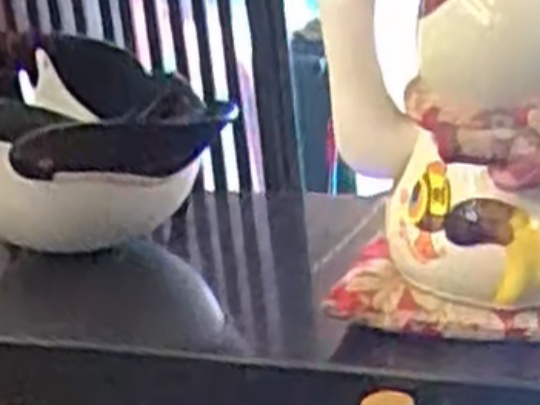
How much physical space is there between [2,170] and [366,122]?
267mm

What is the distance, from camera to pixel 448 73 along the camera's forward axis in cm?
71.6

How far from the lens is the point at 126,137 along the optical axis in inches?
31.79

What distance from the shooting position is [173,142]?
2.611 feet

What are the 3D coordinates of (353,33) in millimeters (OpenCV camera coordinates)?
(49, -99, 667)

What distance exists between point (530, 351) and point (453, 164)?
11.7 cm

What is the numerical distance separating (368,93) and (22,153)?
0.251 m

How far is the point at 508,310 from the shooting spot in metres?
0.644

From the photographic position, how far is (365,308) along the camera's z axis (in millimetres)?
683

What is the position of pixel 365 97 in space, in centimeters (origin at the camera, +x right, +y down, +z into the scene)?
(5.9, -6.5, 70.3)

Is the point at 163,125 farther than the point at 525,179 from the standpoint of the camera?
Yes

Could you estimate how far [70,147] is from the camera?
0.800 m

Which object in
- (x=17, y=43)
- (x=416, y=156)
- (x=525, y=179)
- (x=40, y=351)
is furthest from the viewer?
(x=17, y=43)

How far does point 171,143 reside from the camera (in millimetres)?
797

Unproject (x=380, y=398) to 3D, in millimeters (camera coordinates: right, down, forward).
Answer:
(63, 112, 643)

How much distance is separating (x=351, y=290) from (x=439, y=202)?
0.254ft

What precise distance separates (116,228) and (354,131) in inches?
8.50

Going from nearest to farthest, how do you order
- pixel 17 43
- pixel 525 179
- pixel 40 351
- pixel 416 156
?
pixel 525 179, pixel 416 156, pixel 40 351, pixel 17 43

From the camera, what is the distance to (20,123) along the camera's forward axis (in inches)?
31.29

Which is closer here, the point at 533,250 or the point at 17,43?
the point at 533,250

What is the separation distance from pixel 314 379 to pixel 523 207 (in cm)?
16.3

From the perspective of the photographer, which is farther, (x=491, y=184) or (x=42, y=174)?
(x=42, y=174)

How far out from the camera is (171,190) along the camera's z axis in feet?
2.720
